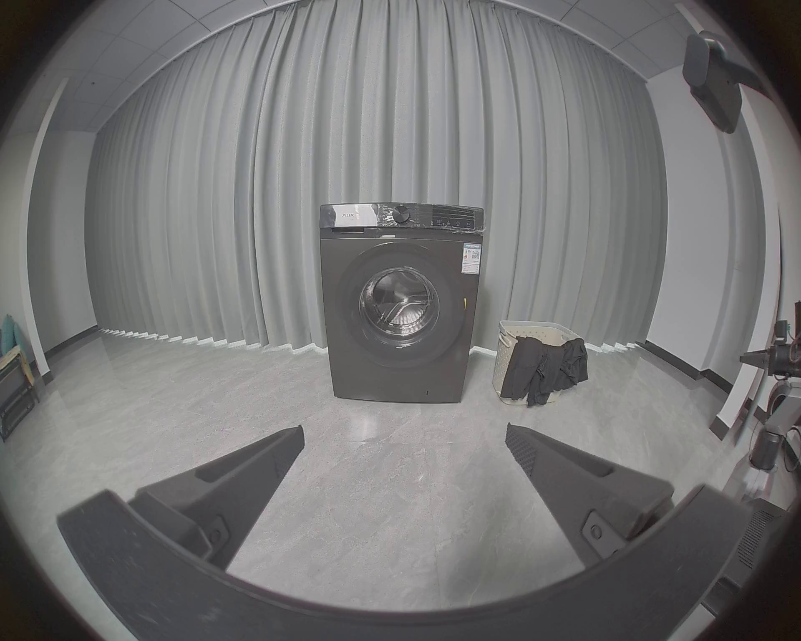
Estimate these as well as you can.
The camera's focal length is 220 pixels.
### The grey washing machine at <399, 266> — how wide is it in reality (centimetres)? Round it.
Approx. 58 centimetres

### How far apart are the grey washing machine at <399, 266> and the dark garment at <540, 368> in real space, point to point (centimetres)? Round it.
Approx. 70 centimetres

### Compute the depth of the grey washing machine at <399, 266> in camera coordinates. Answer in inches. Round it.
Approx. 30 inches

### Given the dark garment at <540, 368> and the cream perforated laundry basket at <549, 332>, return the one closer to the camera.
The dark garment

